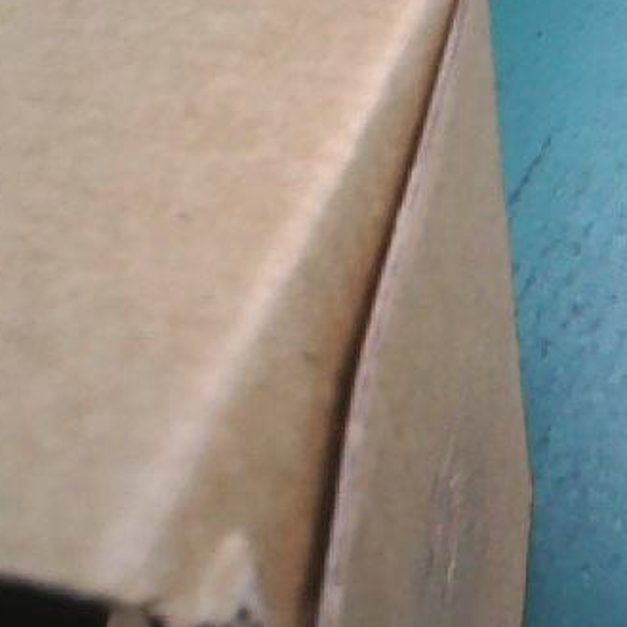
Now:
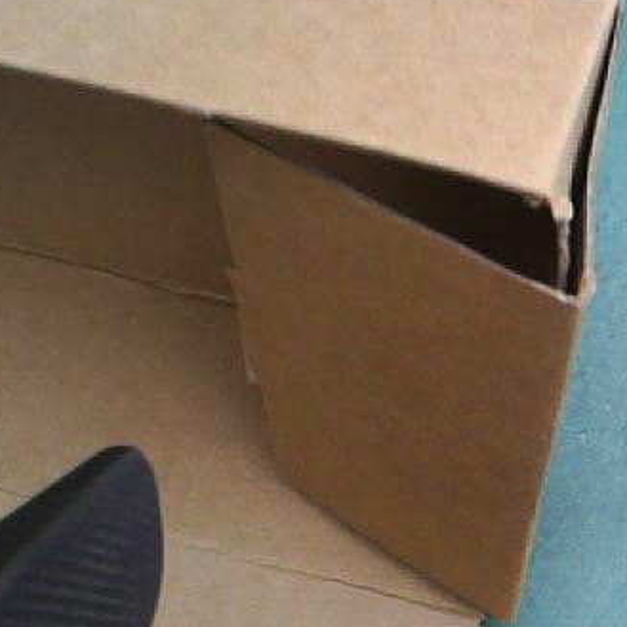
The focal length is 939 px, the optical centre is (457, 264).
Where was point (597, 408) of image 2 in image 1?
[601, 527]
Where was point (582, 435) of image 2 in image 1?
[583, 571]
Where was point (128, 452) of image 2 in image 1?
on the gripper
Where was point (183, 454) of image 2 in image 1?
out of view
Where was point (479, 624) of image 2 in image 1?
out of view
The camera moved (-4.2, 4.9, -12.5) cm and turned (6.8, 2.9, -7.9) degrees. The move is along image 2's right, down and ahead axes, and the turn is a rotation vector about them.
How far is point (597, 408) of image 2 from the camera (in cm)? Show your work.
Match in image 1: (601, 527)
Lens distortion: small
With the camera's turn undone = (601, 527) rotated by (-6.8, -2.9, 7.9) degrees = (511, 665)
Shift in y = 665 - 408 = 257 px
Pixels from centre = 665 - 264 = 401 px
Depth = (focal length * move down - pixels from centre * move ahead) / shift = (939 * 4.9 - 401 * (-12.5)) / 257 = (4601.1 - (-5012.5)) / 257 = 9613.6 / 257 = 37.4 cm
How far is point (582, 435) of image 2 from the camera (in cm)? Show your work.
Match in image 1: (583, 571)
Lens distortion: small
With the camera's turn undone = (583, 571) rotated by (-6.8, -2.9, 7.9) degrees = (487, 710)
Shift in y = 710 - 435 = 275 px
Pixels from centre = 710 - 264 = 446 px
Depth = (focal length * move down - pixels from centre * move ahead) / shift = (939 * 4.9 - 446 * (-12.5)) / 275 = (4601.1 - (-5575)) / 275 = 10176.1 / 275 = 37.0 cm
